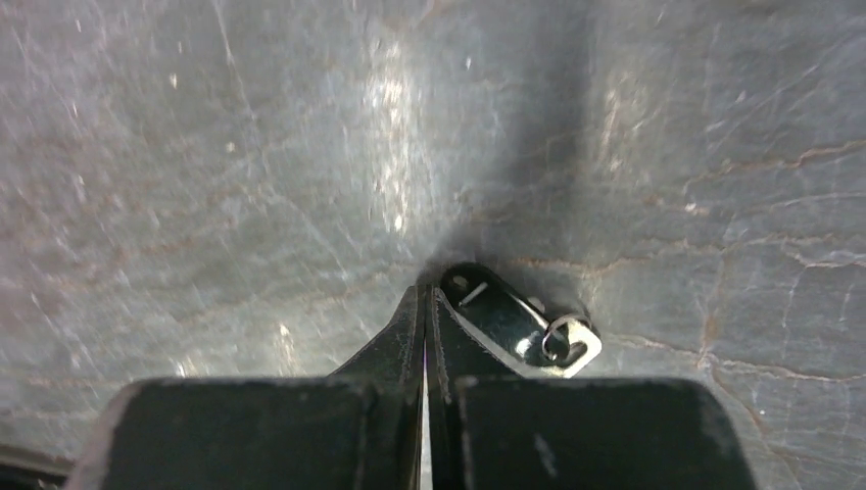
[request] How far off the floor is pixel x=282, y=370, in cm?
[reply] 0.0 cm.
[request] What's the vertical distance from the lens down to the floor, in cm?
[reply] 12.6 cm.
